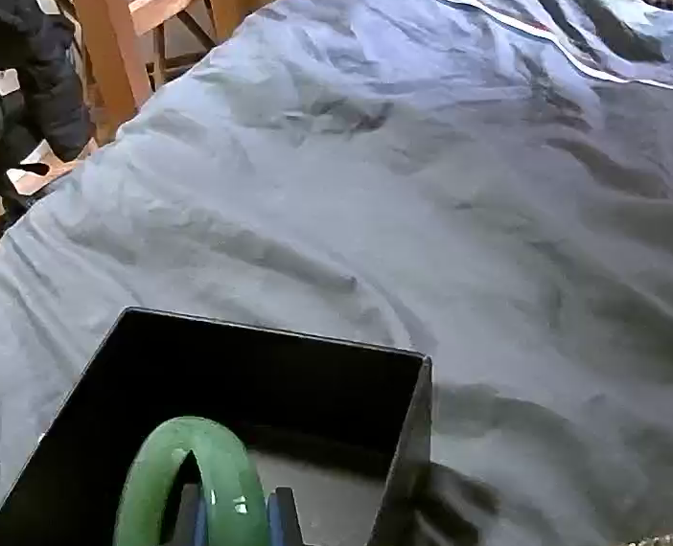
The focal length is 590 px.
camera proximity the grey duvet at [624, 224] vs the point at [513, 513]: point at [513, 513]
